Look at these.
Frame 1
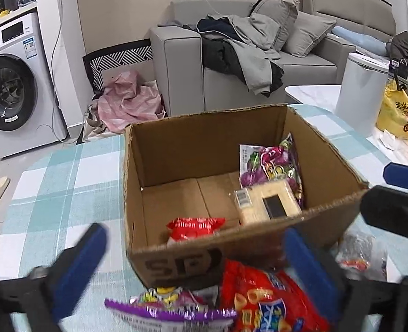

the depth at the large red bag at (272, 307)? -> Approx. 16.3cm.
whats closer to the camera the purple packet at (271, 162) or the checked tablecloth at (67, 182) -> The purple packet.
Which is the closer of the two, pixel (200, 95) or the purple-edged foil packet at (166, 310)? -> The purple-edged foil packet at (166, 310).
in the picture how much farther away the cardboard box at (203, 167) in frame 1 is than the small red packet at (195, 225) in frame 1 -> Approx. 9.3cm.
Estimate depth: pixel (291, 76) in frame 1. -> Approx. 144.6cm.
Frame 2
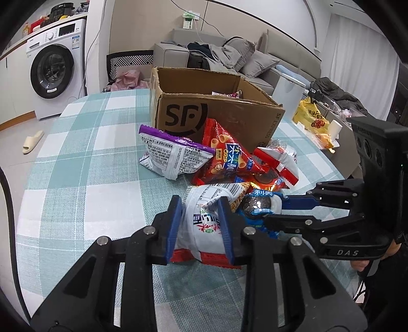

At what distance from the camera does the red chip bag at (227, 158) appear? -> Approx. 22.8cm.
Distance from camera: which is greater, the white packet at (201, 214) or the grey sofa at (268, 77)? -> The grey sofa.
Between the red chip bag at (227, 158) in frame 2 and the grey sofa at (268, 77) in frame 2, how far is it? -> Approx. 211.3cm.
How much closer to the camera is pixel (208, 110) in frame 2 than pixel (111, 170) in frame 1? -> 17.7cm.
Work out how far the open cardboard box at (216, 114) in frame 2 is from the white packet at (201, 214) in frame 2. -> Approx. 17.0cm.
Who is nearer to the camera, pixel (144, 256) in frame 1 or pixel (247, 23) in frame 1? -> Pixel (144, 256) in frame 1.
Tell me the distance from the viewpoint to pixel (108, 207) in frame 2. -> Approx. 19.4cm.
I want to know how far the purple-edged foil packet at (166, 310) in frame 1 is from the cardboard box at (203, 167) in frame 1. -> Approx. 23.6cm.
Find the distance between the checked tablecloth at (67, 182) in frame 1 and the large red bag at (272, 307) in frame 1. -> Approx. 41.1cm.
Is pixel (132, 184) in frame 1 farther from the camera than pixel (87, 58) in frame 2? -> No.
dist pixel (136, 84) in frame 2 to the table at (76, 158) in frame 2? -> Approx. 182.3cm.
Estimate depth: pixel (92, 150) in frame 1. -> Approx. 46.6cm.
